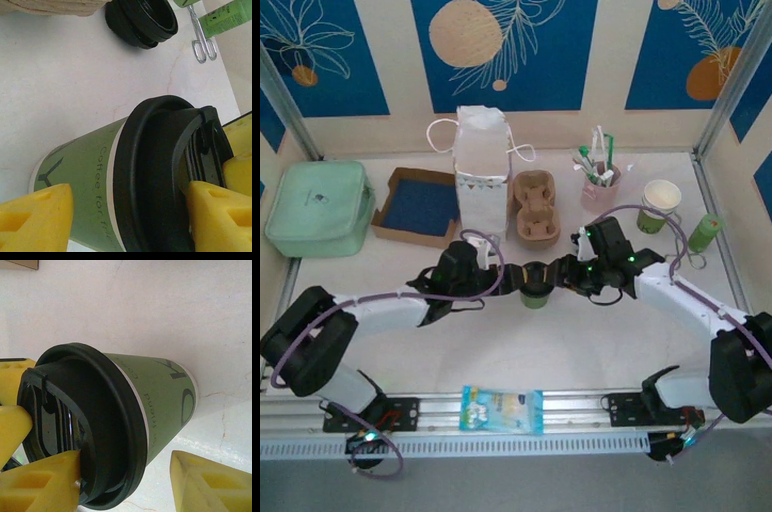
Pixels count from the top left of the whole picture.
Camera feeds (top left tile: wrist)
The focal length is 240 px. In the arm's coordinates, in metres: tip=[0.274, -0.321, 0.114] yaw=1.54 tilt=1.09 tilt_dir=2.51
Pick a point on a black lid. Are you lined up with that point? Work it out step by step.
Black lid: at (154, 174)
Spot straight below the gripper: (128, 195)
Offset right in the image ≈ 0.001 m
Offset up in the image ≈ 0.007 m
Image right, in the arm's axes = (cos(yaw), sin(yaw)) = (cos(1.54), sin(1.54)) = (0.031, 1.000)
Image up, in the arm's axes = (-sin(yaw), cos(yaw)) = (-1.000, 0.031)
Move = offset right · image right + offset up · image up = 0.001 · (0.031, 1.000) + 0.007 · (-1.000, 0.031) = (-0.007, 0.001) m
Target = tip + move = (0.274, -0.321) + (-0.007, 0.001) = (0.267, -0.320) m
Length of the move = √((-0.007)² + 0.001²) = 0.007 m
Lined up (within 0.02 m)? 0.007 < 0.02, so yes
